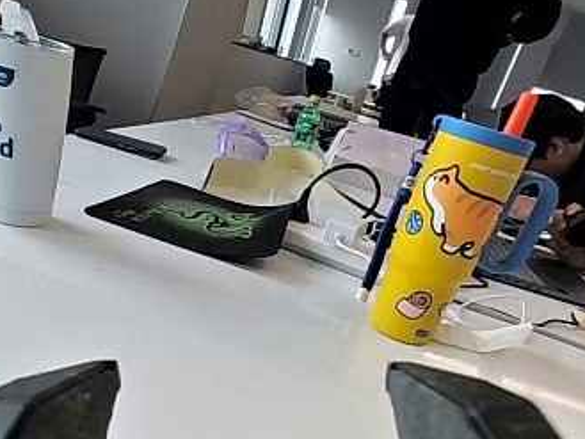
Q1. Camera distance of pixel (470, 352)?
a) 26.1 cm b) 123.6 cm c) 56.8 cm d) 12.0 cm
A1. c

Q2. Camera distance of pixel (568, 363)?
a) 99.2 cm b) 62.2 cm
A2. b

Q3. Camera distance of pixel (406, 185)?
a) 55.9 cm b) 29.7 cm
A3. a

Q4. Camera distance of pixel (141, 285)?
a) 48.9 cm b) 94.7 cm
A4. a

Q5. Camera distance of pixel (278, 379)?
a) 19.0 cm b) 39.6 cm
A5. b

